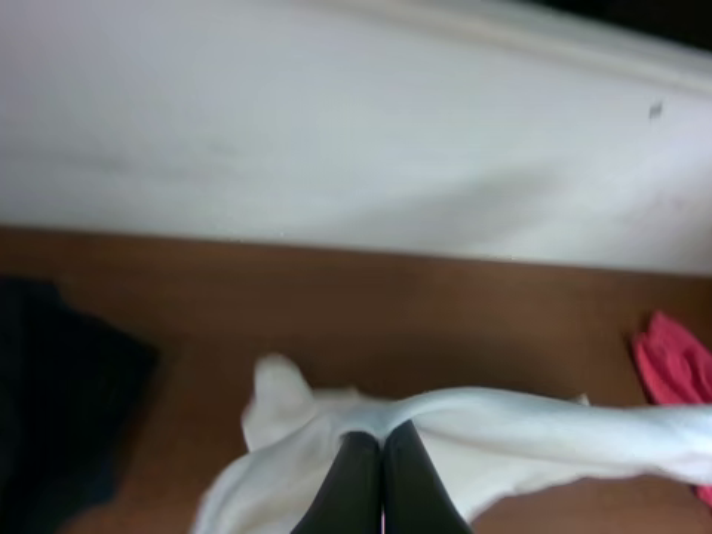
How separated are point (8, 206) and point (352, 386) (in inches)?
18.79

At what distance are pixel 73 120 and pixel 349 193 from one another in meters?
0.323

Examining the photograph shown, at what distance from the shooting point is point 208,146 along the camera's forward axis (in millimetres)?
569

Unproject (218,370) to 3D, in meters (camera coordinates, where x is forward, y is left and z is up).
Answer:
(0.596, 0.165, -0.125)

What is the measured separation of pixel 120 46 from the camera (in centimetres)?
46.5

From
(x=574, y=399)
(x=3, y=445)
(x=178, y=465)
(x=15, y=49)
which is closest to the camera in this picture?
(x=3, y=445)

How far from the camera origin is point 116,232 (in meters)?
0.668

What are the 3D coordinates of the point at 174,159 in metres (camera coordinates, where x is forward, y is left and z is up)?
(0.580, 0.212, 0.126)

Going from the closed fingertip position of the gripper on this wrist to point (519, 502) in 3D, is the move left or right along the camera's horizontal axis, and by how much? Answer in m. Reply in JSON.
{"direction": "right", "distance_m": 0.201}

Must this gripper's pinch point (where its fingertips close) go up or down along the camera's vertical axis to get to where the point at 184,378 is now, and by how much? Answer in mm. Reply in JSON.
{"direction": "down", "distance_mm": 98}

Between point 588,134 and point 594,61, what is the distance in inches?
4.49

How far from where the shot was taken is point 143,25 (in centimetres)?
45.1

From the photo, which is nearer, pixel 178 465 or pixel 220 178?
pixel 178 465

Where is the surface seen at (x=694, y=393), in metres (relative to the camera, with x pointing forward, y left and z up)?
(0.750, -0.558, -0.209)

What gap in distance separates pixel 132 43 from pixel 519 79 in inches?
15.85

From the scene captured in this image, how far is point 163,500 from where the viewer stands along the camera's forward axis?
50.0 centimetres

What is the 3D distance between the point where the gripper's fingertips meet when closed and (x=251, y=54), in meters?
0.471

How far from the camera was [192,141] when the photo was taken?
563 mm

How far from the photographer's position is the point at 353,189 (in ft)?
2.149

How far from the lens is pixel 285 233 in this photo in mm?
711

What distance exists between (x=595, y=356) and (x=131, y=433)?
2.222 feet

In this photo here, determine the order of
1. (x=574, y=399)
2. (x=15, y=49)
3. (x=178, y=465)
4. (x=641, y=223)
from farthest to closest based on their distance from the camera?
1. (x=641, y=223)
2. (x=574, y=399)
3. (x=178, y=465)
4. (x=15, y=49)

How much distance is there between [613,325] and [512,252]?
222mm

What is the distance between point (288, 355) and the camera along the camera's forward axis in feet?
2.066

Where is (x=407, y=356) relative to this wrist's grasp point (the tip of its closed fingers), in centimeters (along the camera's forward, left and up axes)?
(57.8, -6.7, -9.2)

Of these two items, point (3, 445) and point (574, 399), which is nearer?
point (3, 445)

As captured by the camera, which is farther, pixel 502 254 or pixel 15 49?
pixel 502 254
